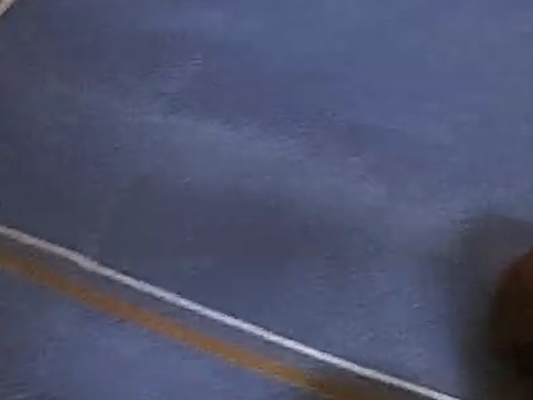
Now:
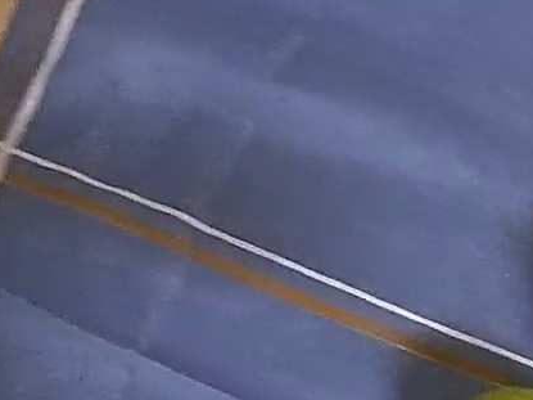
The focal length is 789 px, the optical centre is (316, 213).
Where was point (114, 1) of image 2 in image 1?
[13, 40]
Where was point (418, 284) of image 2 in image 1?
[317, 317]
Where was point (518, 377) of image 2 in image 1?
out of view
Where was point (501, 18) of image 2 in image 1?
[418, 24]
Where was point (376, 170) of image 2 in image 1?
[275, 197]
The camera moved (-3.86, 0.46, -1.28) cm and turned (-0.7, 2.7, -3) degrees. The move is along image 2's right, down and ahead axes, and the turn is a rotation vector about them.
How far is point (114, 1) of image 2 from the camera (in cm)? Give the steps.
In image 1: (13, 40)
Lens distortion: too large to triangulate
Depth by eye ≈ 23.9 cm
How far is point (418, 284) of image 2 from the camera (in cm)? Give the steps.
In image 1: (317, 317)
Lens distortion: small
With the camera's turn undone = (317, 317) rotated by (0.7, -2.7, 3) degrees = (275, 306)
Disparity in x = 275 - 418 = -143 px
Pixels from centre = 275 - 316 = -41 px
Depth = (focal length * move right - pixels from centre * move ahead) / disparity = (789 * (-3.86) - (-41) * (-1.28)) / (-143) = (-3045.54 - 52.48) / (-143) = -3098.02 / (-143) = 21.7 cm
